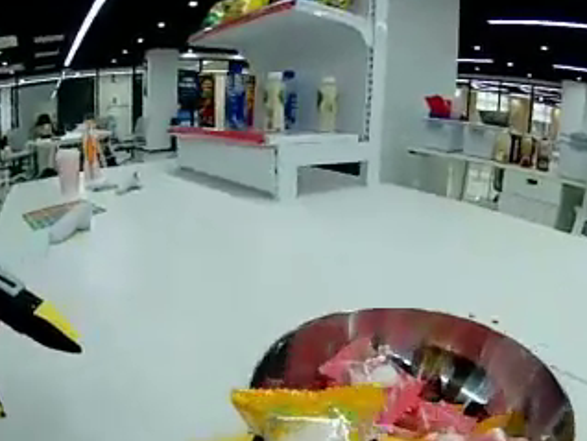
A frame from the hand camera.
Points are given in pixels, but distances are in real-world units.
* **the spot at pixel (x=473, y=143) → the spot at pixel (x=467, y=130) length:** 0.3 feet
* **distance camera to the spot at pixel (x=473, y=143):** 8.0 feet
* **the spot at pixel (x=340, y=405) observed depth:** 0.4 feet
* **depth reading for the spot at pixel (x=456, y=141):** 8.4 feet
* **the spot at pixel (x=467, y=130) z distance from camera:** 8.0 feet
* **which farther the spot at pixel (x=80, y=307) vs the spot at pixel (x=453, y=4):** the spot at pixel (x=453, y=4)
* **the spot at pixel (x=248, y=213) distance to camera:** 3.0 feet
